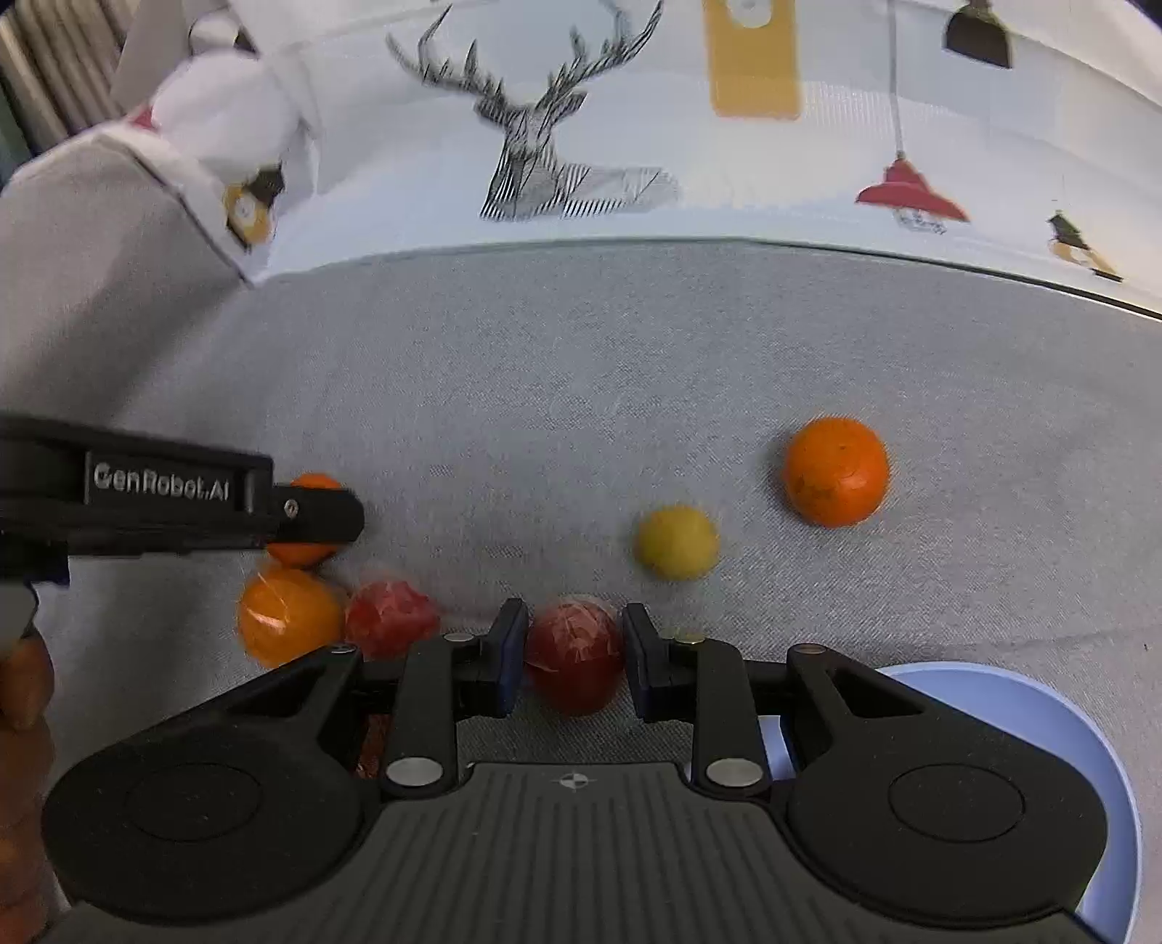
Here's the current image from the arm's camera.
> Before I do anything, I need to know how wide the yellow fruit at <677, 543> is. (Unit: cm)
2.9 cm.
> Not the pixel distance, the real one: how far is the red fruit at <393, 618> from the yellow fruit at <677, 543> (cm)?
9.5 cm.
